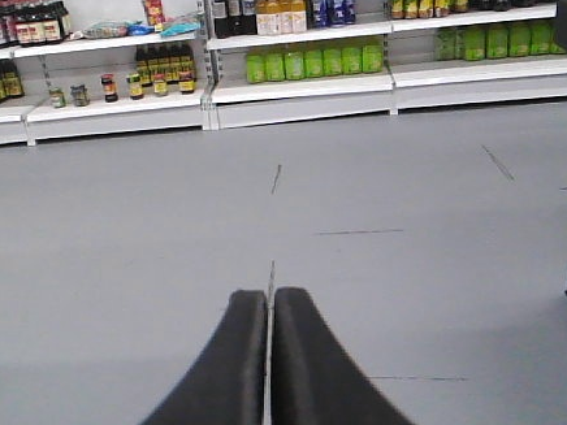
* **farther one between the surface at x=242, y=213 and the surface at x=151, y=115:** surface at x=151, y=115
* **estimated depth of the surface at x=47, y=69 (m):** 3.41
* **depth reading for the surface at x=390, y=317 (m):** 1.66
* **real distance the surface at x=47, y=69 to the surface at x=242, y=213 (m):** 1.78
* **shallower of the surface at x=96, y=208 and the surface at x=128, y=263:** surface at x=128, y=263
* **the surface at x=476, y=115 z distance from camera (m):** 2.98
